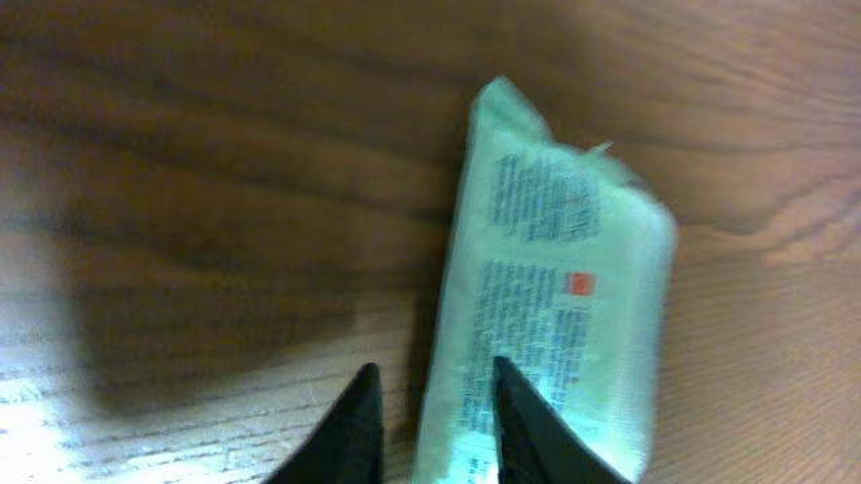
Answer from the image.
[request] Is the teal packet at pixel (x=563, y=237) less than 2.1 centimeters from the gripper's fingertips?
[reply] No
